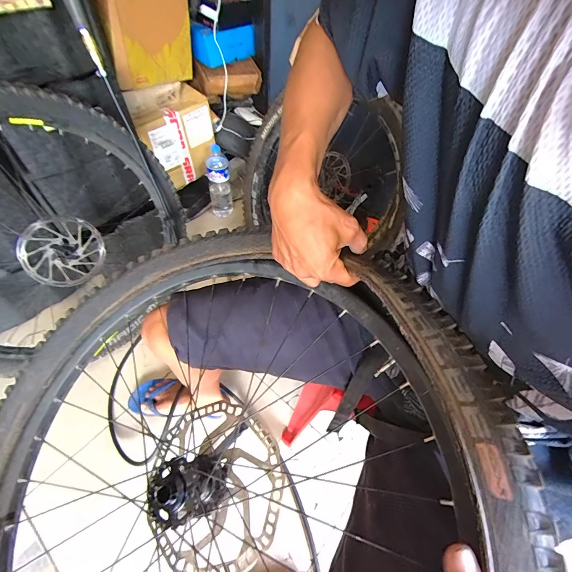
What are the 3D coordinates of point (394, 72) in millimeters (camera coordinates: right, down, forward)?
(102, -201, 292)

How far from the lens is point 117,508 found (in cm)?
77.1

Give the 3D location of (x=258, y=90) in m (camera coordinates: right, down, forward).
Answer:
(-0.106, -0.766, 1.210)

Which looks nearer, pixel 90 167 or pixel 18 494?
pixel 18 494

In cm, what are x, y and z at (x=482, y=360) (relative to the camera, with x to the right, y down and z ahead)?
(18.6, 7.0, 29.4)

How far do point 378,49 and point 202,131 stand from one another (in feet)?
3.339

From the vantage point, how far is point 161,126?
1.012 metres

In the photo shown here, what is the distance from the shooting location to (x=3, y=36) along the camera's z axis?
0.634m

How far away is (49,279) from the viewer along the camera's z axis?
2.421 feet

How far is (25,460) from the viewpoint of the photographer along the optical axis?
445mm

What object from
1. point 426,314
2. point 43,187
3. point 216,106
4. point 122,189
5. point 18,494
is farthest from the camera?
point 216,106

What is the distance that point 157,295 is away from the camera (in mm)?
502

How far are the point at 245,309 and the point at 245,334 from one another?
37 millimetres

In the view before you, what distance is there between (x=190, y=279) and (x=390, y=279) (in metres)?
0.303

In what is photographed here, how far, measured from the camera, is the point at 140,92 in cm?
93.7

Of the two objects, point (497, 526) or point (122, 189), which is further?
point (122, 189)

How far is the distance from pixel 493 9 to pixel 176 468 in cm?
46.2

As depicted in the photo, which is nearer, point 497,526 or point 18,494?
point 497,526

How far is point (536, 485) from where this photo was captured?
0.243 metres

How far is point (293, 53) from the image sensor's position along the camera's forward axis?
38.47 inches

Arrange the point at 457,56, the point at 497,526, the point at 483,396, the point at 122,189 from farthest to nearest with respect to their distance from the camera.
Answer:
the point at 122,189 → the point at 483,396 → the point at 497,526 → the point at 457,56

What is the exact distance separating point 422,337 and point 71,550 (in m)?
0.910

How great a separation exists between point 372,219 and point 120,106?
2.980 ft
